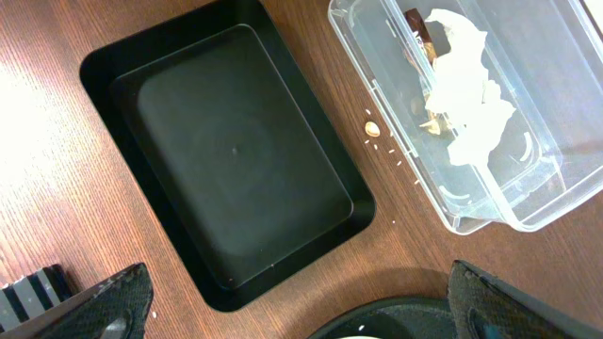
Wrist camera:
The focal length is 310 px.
How far off is the shallow black tray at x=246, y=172 from the hand's fingertips?
Answer: about 9.6 inches
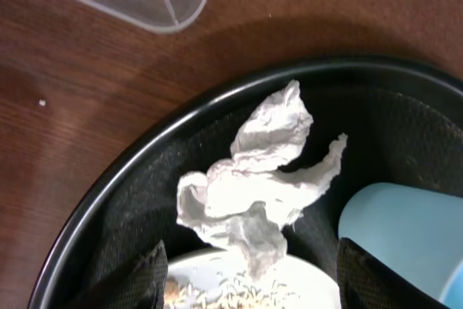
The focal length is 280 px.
How far off is the white tissue from the hand's fingertips?
Answer: about 2.2 inches
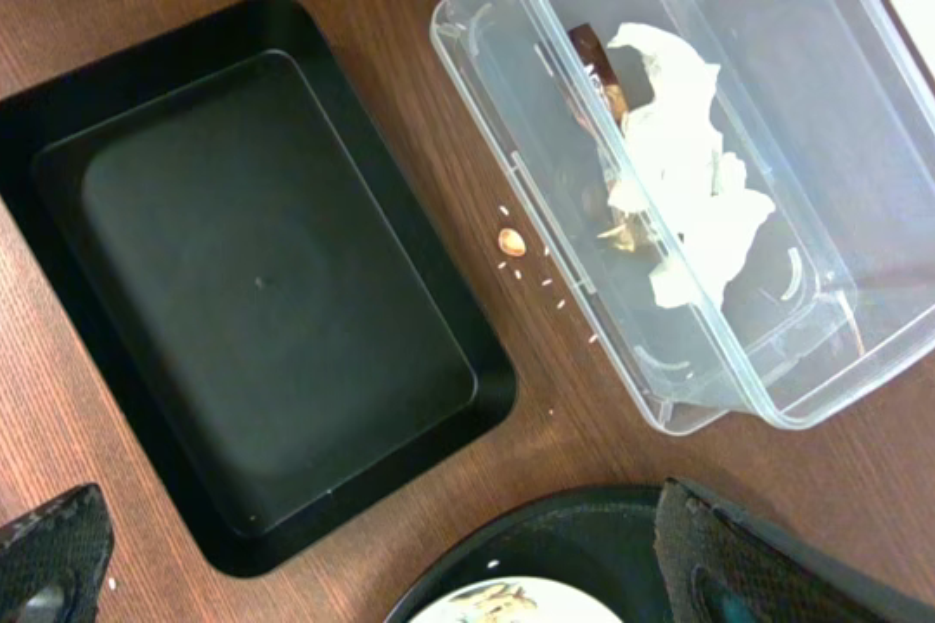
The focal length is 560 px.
How far off is the shallow black tray at x=260, y=288 from the hand's fingertips?
Answer: about 9.9 inches
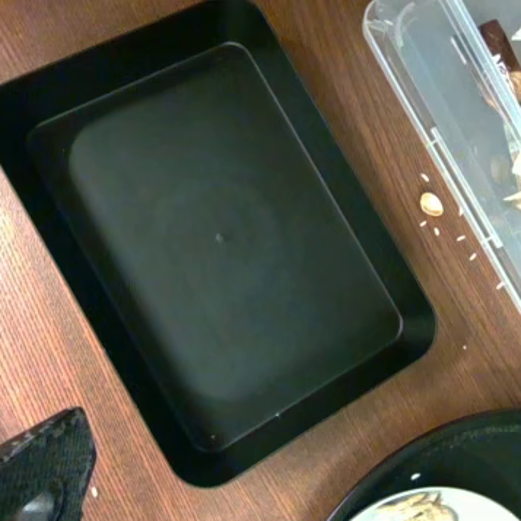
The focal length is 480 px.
How far off is the shallow black tray at x=232, y=267 from the hand's fingertips?
Answer: about 9.7 inches
